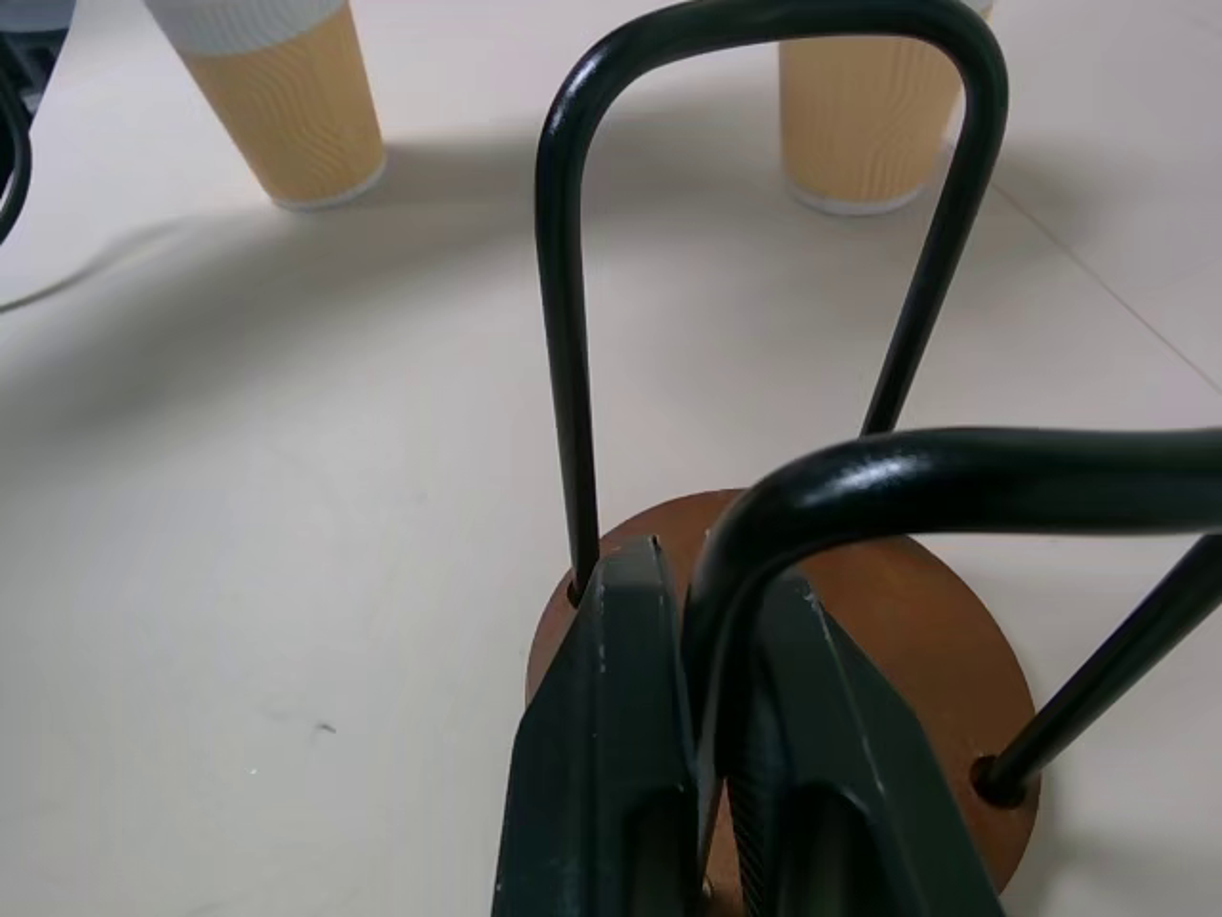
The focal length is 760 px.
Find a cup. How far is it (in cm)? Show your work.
Location: (277, 67)
Edges: (220, 117), (354, 32)
Size in pixels = sqrt((354 - 220)**2 + (117 - 32)**2) = 159 px
Real size ~ 5.9 cm
Distance from the camera = focal length * real size / size in pixels = 760 * 5.9 / 159 = 28.2 cm
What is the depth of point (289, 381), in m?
0.247
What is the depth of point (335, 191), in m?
0.304
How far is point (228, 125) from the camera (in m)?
0.280
